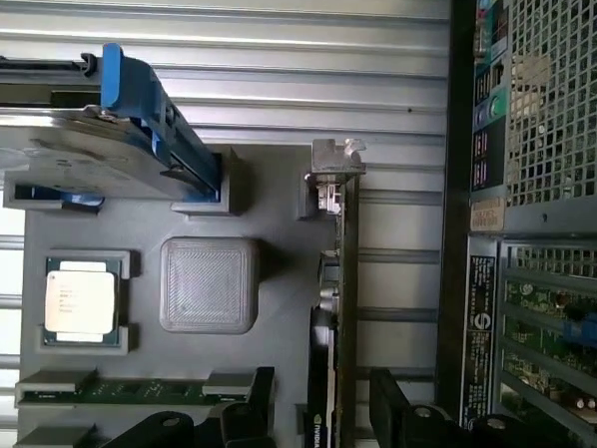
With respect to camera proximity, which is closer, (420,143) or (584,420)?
(584,420)

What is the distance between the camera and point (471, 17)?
0.247m

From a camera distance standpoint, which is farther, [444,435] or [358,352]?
[358,352]

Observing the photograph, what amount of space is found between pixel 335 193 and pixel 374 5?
6.66 inches

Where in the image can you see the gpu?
[347, 287]

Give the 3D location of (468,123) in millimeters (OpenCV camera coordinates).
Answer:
(106, -63, 246)

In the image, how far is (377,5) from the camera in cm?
26.7

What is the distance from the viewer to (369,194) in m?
0.261

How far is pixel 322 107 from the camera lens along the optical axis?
264mm

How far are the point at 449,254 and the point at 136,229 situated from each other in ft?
0.657

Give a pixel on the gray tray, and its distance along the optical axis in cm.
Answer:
[281,246], 25.4 cm

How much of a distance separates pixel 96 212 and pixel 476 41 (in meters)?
0.260

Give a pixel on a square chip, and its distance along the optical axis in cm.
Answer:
(81, 299), 23.3 cm

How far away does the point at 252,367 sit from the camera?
249 millimetres

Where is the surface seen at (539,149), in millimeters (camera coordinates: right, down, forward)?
(110, -34, 179)

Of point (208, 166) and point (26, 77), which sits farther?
point (208, 166)

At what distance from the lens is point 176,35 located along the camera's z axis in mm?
266

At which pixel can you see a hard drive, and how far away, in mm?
[77, 157], 143 mm

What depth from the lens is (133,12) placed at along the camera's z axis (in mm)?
267

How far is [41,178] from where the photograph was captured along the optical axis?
0.187m

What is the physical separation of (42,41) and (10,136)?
0.650 ft
